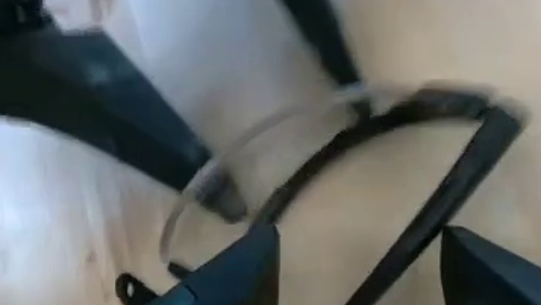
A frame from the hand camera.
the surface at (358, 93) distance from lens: 13.9 cm
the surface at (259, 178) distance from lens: 15.0 cm
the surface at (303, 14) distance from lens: 12.8 cm
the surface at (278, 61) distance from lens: 15.5 cm
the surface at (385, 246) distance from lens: 12.7 cm
